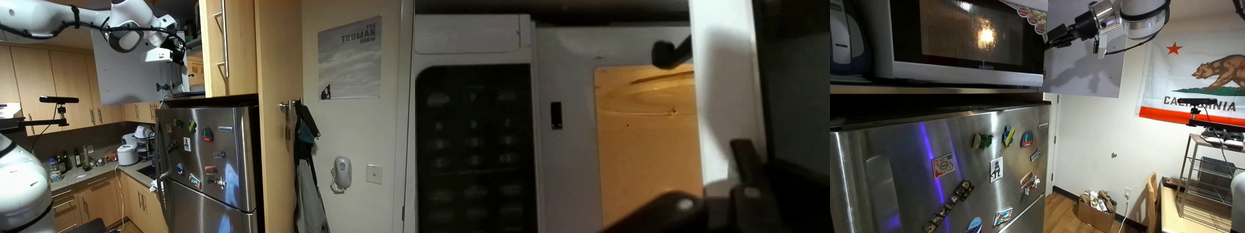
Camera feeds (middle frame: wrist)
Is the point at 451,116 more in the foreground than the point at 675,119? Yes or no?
Yes
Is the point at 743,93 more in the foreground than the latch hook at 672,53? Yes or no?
Yes
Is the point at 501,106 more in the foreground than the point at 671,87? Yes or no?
Yes
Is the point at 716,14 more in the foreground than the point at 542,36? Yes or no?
Yes
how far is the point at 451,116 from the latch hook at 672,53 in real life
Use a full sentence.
Measured point to point, the latch hook at 672,53 and the point at 451,116 are 17.7 cm apart.
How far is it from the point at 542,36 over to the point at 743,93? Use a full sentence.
The distance from the point at 542,36 to the point at 743,93 is 27.1 cm.
